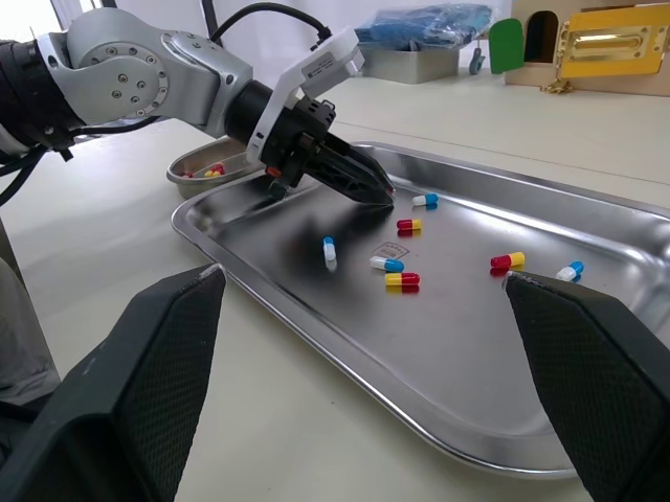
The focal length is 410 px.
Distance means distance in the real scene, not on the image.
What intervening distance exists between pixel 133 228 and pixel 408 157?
24.6 centimetres

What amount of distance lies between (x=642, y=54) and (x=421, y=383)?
0.53 metres

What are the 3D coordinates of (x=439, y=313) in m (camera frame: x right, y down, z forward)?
(0.057, 0.031, 0.216)

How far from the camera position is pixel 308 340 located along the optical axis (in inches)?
7.07

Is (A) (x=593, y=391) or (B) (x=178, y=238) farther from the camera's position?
(B) (x=178, y=238)

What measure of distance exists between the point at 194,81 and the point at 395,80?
540mm

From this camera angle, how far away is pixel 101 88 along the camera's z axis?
261 mm

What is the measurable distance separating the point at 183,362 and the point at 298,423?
0.11m

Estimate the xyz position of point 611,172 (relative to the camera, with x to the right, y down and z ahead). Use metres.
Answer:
(0.227, -0.067, 0.322)

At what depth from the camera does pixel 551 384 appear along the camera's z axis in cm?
8.2

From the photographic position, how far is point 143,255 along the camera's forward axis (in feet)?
1.00

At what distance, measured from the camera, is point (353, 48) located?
26.0 centimetres

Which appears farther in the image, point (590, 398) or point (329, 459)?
point (329, 459)

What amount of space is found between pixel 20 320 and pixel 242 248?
103.5 cm

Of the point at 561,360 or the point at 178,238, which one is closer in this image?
the point at 561,360

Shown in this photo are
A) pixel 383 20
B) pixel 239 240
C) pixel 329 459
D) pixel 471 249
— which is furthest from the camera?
pixel 383 20

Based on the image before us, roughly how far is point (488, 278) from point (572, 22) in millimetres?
443

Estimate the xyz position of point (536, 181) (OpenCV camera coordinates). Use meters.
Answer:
(0.145, -0.052, 0.284)

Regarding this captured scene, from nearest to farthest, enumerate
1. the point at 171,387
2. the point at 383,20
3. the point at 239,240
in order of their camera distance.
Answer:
the point at 171,387
the point at 239,240
the point at 383,20

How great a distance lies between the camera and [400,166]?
1.204 feet

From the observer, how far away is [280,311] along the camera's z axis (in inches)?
7.76

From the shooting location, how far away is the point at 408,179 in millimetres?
360

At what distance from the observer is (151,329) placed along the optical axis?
0.213 ft
